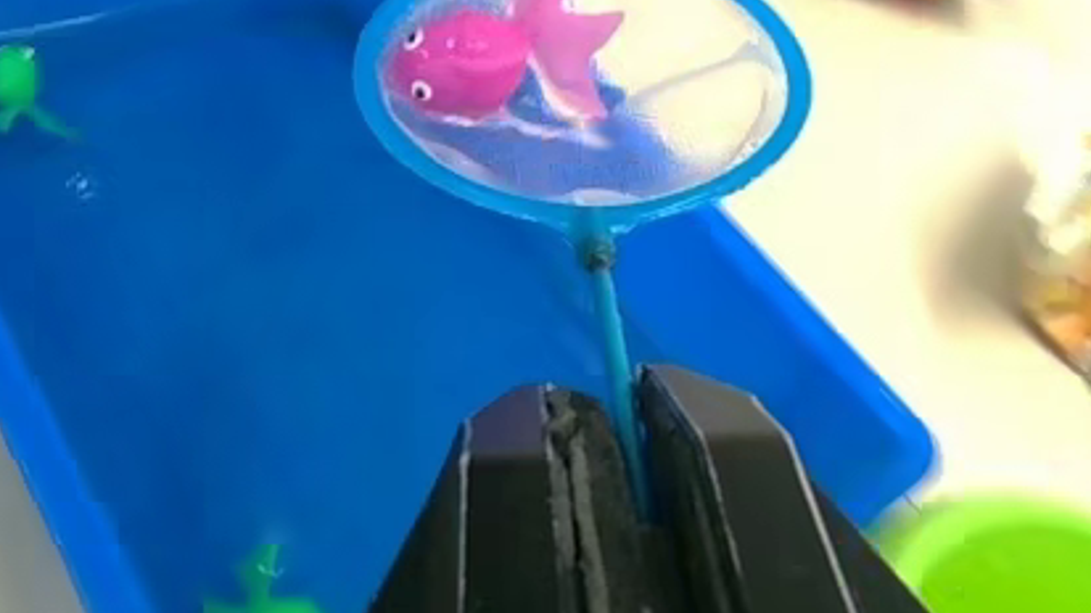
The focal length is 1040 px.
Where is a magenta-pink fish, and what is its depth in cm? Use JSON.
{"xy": [463, 67], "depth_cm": 17.5}
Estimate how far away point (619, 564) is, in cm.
6.6
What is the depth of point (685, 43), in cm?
18.0
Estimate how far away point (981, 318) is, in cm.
41.5
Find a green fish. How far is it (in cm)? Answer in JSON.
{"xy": [9, 80], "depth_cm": 30.9}
